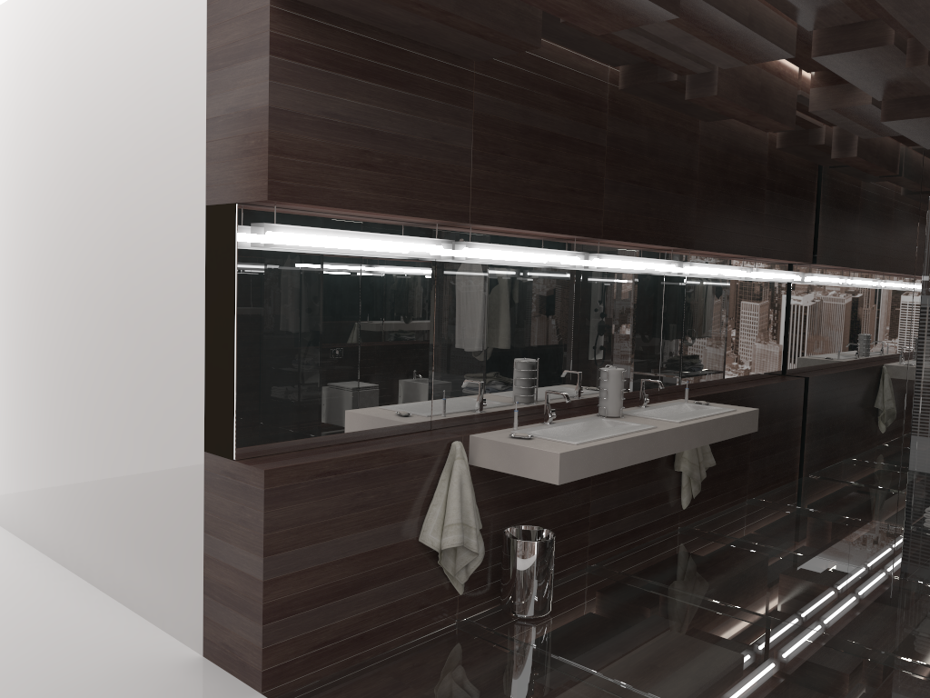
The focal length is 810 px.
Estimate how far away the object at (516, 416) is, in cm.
371.2
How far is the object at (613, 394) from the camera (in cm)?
420.1
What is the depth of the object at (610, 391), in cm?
419.3
